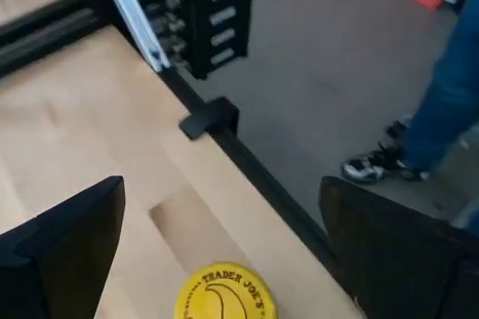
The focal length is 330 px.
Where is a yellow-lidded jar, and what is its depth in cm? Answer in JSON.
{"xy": [227, 291], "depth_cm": 15.6}
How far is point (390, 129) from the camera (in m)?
1.198
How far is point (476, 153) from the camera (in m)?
1.156
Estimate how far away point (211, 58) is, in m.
0.573
